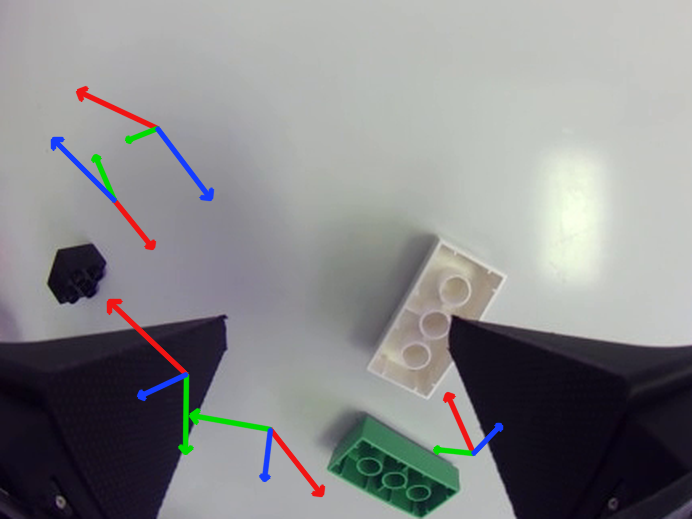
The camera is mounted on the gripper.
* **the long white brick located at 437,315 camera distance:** 0.146 m.
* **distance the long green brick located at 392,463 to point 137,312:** 0.173 m.
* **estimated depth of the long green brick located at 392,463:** 0.167 m.
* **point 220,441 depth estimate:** 0.206 m.
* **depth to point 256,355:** 0.188 m.
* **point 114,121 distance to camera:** 0.184 m.
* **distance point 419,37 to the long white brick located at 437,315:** 0.125 m.
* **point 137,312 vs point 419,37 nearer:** Point 419,37.
